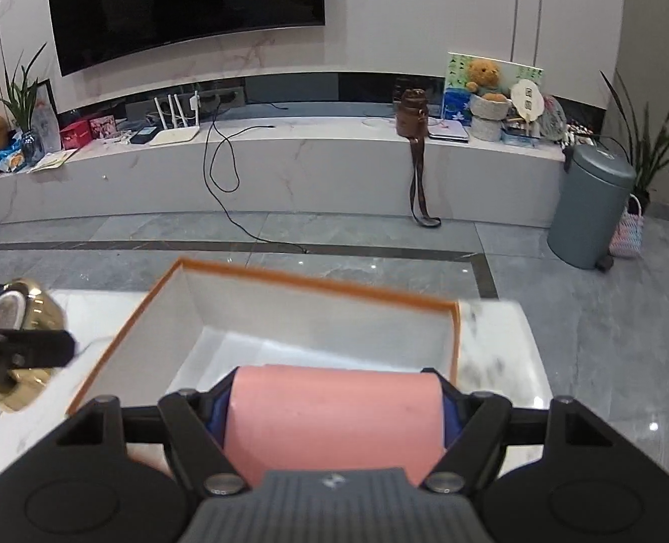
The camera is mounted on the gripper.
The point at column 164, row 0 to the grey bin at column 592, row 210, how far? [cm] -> 168.5 centimetres
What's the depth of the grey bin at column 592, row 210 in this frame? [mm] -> 1026 millimetres
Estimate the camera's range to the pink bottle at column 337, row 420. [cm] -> 10.3 centimetres
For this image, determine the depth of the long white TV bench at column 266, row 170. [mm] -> 1318 millimetres
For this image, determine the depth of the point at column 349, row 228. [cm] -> 134.4 centimetres
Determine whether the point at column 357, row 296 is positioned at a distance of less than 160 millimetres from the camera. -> nope
